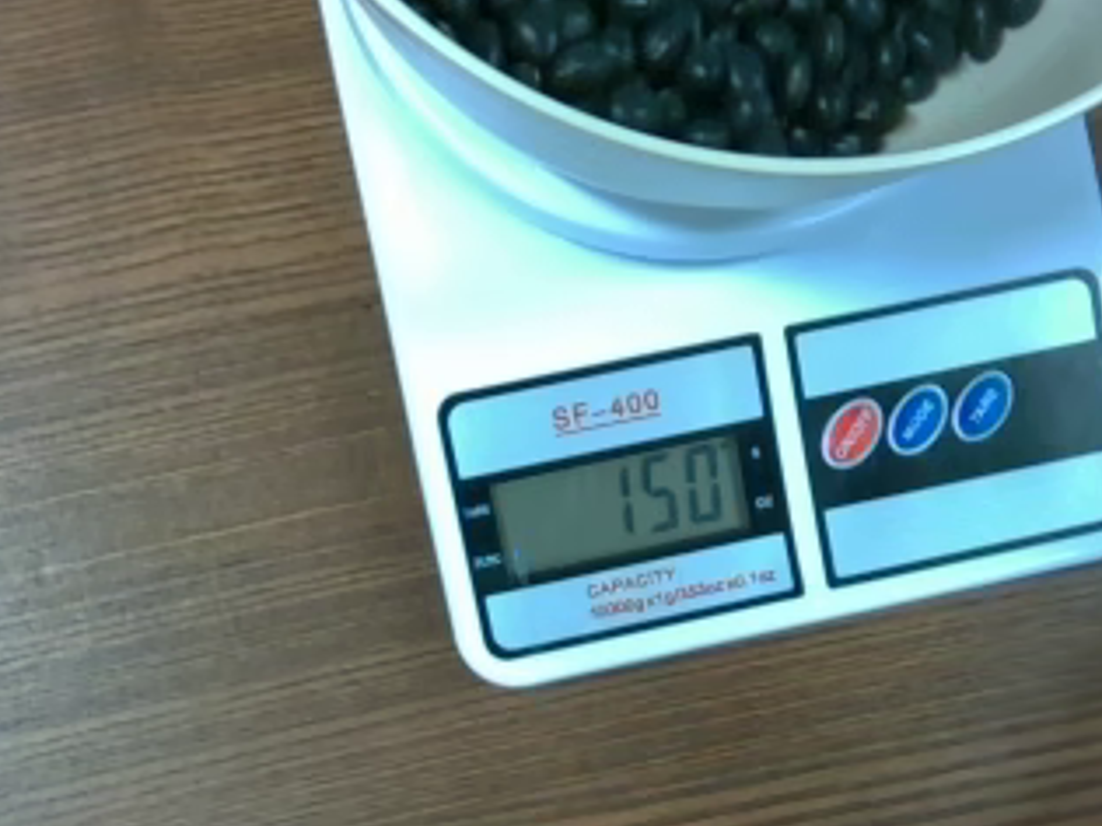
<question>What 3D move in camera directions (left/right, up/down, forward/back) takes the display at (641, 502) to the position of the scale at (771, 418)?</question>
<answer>3cm to the right, 2cm up, 0cm back</answer>
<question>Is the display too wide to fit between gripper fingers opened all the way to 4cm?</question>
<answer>no</answer>
